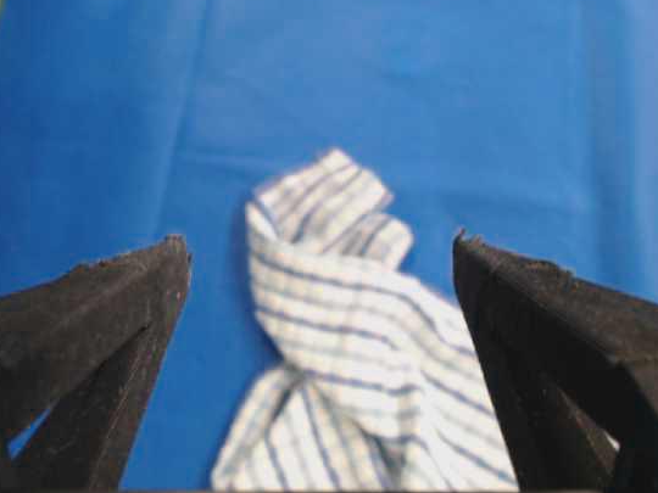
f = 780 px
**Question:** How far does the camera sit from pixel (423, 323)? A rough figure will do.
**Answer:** Looks like 18 inches.

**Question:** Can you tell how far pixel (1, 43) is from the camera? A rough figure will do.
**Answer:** About 23 inches.

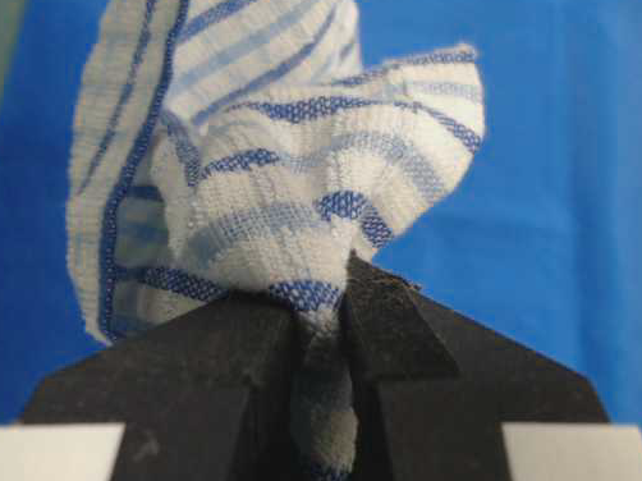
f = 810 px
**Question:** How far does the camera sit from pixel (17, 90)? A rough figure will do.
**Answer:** Looks like 25 inches.

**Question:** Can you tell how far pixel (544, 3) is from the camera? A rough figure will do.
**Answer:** About 26 inches.

